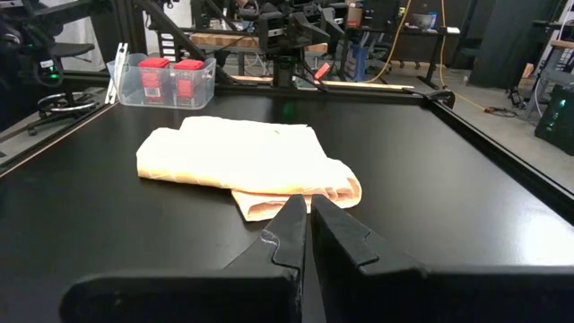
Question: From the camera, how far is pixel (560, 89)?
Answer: Roughly 102.3 in from the viewpoint.

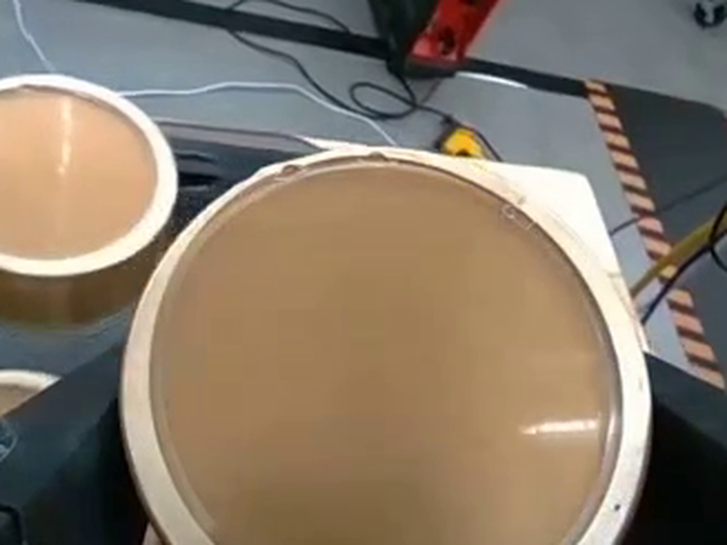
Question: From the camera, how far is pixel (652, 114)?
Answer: Roughly 80.1 in from the viewpoint.

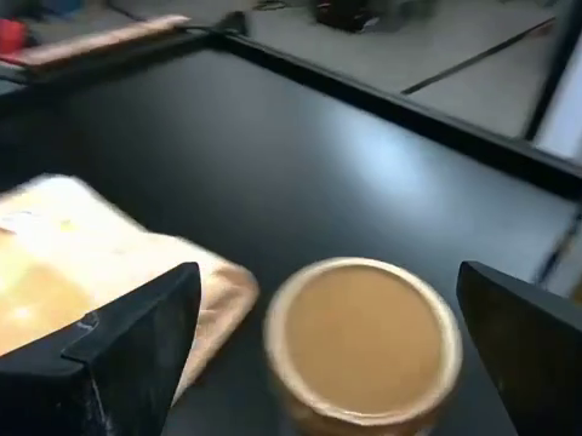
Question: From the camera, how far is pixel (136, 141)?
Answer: Roughly 16.5 in from the viewpoint.

